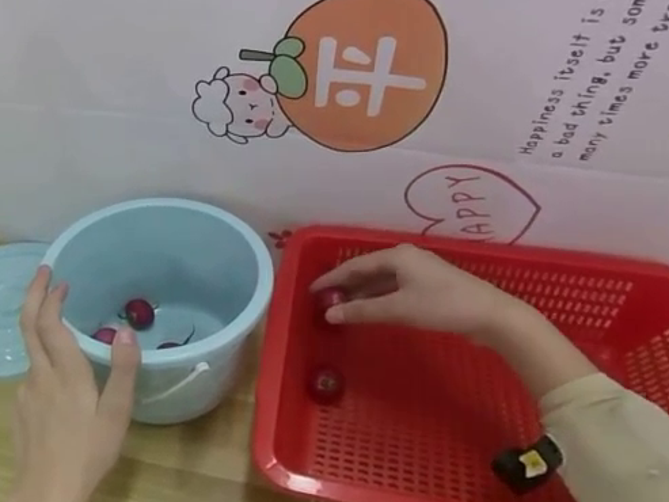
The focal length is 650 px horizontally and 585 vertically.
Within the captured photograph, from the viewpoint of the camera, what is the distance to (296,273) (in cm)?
58.6

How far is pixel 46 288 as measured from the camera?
0.476 m

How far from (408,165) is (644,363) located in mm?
285

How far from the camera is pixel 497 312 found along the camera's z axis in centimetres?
49.6

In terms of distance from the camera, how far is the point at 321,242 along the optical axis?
0.634 meters

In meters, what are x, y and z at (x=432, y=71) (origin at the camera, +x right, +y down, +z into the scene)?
(0.070, -0.148, 0.498)

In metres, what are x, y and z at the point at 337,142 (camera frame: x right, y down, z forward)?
(0.002, -0.103, 0.560)

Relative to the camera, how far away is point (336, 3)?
45.8cm

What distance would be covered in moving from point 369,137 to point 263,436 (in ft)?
0.901

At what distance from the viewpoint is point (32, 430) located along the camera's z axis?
43.3 centimetres

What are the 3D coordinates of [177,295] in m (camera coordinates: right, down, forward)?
(-0.162, 0.053, 0.664)

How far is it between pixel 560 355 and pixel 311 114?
0.853 feet

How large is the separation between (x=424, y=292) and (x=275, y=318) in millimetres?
120

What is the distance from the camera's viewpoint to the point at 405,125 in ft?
1.766

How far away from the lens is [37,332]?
0.450 meters

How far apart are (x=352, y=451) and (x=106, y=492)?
212 millimetres

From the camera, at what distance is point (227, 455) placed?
583 mm
